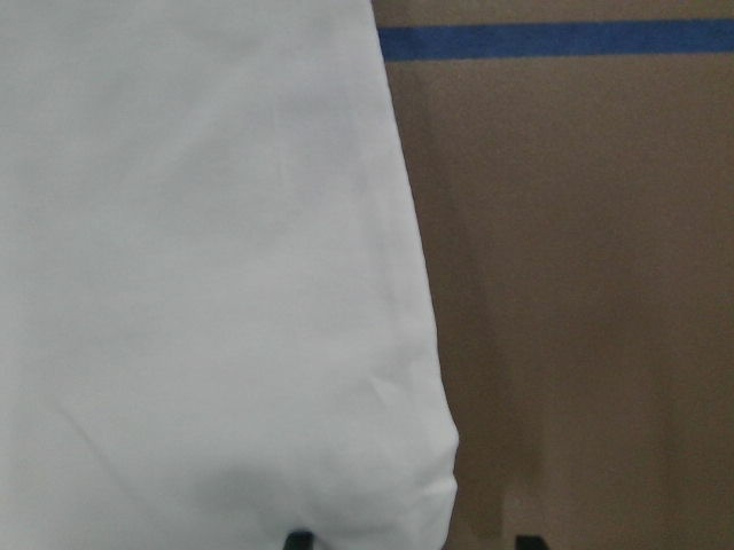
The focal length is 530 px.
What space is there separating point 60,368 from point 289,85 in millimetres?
106

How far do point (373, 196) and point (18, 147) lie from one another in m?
0.10

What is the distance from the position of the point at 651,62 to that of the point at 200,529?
0.19m

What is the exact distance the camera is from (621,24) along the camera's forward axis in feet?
0.51

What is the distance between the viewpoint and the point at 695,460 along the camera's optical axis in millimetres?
161

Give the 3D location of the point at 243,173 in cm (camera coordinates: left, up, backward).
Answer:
(3.6, 2.9, -15.4)

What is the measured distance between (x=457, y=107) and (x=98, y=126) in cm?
10.5

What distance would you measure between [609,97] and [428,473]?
122 mm

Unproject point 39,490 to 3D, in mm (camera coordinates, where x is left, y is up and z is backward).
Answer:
(96, -64, -154)

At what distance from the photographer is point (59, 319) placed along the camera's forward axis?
0.15m

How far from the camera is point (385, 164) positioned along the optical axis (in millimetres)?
152

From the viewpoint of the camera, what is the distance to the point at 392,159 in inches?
5.97

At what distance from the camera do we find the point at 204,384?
0.15m

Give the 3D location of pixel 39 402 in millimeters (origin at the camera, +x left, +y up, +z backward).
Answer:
(96, -38, -154)

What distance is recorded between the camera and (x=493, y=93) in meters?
0.16

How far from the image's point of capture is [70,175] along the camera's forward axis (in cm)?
15.3

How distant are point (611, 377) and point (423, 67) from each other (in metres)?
0.11

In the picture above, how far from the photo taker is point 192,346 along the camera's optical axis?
153mm
